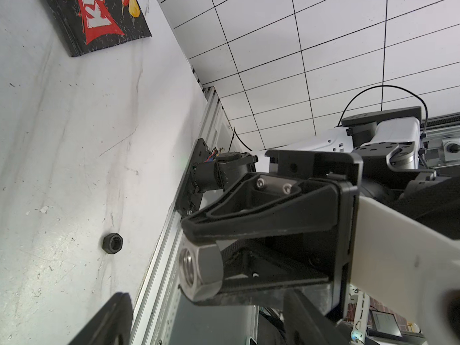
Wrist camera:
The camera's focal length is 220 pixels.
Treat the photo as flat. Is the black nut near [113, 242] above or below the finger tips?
above

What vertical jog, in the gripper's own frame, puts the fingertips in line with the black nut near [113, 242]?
13.9 centimeters down

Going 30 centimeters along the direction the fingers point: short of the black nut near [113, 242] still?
no

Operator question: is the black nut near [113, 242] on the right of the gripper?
no

